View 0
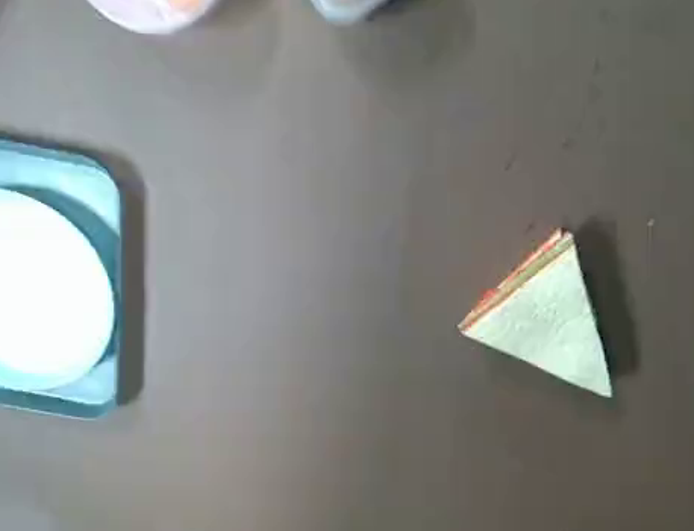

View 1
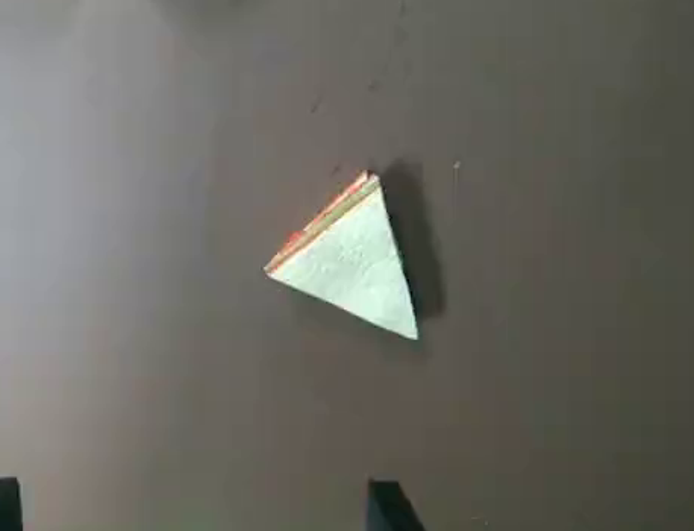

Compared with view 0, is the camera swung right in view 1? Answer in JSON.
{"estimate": "yes"}
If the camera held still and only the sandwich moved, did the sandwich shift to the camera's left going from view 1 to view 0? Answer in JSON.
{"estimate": "no"}
